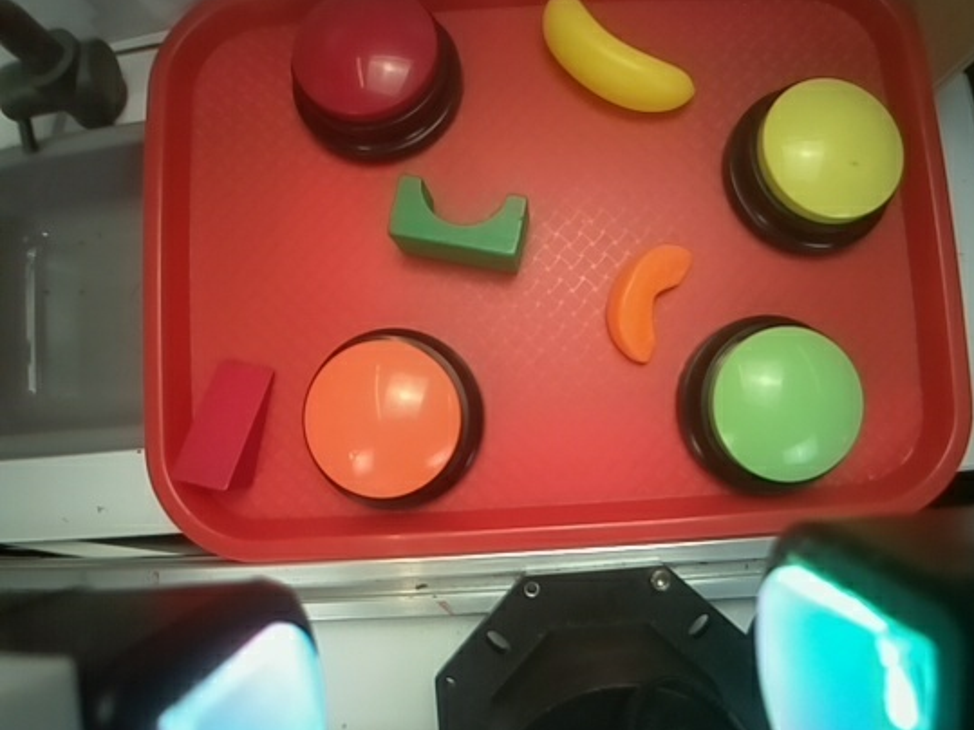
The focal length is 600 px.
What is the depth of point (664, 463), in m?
0.295
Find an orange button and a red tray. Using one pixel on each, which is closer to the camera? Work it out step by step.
Orange button: pixel (387, 418), depth ≈ 26.3 cm
Red tray: pixel (235, 503), depth ≈ 29.2 cm
Comparison: 26.3 < 29.2
Answer: orange button
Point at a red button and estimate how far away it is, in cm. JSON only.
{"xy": [373, 60], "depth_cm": 27.1}
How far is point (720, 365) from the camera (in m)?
0.267
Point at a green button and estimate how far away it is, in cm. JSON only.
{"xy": [783, 402], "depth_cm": 26.1}
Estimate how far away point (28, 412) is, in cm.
30.6
